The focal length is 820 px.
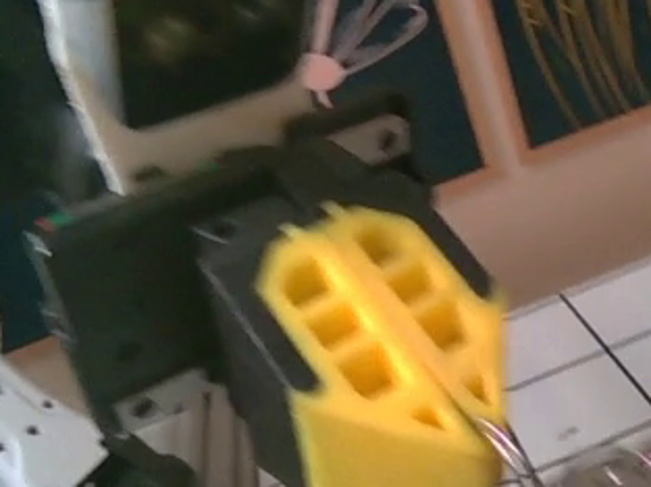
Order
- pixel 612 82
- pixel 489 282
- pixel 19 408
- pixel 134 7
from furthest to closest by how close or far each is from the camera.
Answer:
1. pixel 612 82
2. pixel 19 408
3. pixel 489 282
4. pixel 134 7

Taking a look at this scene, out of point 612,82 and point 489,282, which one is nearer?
point 489,282

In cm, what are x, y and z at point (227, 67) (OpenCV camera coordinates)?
(-1.9, -3.4, 17.2)

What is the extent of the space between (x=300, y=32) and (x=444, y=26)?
1.864ft

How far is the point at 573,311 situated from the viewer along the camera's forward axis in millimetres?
700

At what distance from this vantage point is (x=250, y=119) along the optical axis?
201 millimetres

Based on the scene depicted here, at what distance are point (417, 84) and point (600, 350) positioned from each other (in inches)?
11.00

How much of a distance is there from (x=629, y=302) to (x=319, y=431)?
0.587m

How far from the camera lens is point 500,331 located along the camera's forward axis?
0.532ft

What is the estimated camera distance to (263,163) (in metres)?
0.192

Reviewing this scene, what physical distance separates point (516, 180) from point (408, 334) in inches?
24.90

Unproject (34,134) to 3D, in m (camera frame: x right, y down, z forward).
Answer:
(-0.090, -0.033, 0.277)

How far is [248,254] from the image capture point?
0.560 feet

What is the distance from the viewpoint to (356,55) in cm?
71.7

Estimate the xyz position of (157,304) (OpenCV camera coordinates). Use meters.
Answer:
(-0.037, 0.014, 0.192)

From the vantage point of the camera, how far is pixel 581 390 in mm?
600

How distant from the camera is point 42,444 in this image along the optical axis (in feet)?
1.506

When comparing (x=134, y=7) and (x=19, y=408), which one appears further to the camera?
(x=19, y=408)

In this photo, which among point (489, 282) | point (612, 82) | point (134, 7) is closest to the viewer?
point (134, 7)

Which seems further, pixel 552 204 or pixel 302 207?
pixel 552 204

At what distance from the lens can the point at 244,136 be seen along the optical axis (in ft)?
0.671

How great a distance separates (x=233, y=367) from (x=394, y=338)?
39mm

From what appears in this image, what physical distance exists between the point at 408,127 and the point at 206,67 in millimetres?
70
